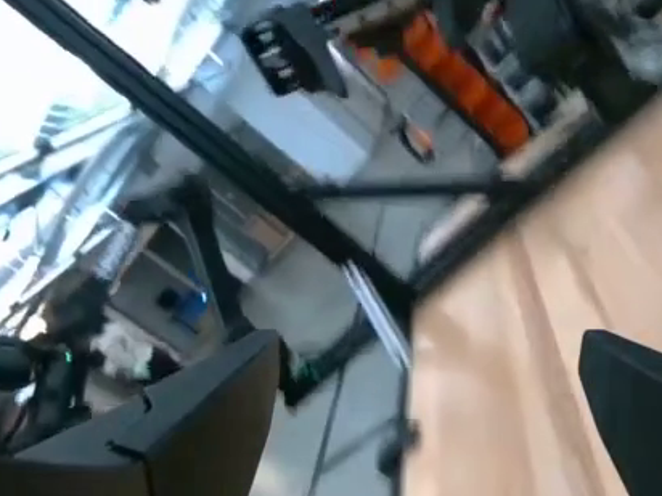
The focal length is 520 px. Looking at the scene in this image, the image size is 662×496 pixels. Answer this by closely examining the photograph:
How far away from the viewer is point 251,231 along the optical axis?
5.548 metres

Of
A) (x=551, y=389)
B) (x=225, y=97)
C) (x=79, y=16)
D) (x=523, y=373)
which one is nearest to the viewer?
(x=551, y=389)

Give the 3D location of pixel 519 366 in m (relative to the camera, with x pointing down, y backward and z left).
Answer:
(0.102, -0.431, -0.163)

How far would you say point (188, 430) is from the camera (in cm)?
6.8

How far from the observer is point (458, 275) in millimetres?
656

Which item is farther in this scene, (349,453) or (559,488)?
(349,453)

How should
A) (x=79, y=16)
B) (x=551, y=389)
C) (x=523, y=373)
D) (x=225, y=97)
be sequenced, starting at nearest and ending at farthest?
(x=551, y=389)
(x=523, y=373)
(x=79, y=16)
(x=225, y=97)

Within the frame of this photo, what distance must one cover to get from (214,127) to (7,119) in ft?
13.353

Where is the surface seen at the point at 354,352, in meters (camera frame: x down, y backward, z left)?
(0.156, -0.770, -0.036)

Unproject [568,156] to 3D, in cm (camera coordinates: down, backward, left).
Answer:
(-10.5, -57.2, -27.1)

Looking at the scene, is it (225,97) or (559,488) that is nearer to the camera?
(559,488)

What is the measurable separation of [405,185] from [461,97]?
2047mm

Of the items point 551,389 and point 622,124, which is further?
point 622,124

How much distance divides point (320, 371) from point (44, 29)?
57.0cm

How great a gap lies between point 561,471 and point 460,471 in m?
0.101

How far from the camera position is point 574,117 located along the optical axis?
618 millimetres

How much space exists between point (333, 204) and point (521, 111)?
1770 mm

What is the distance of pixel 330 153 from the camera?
17.613ft

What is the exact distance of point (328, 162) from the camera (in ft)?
17.768

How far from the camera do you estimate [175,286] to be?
5.499 m

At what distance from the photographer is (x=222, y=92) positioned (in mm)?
5331

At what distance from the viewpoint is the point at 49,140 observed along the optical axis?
4.294m

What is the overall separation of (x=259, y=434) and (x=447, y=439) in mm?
398
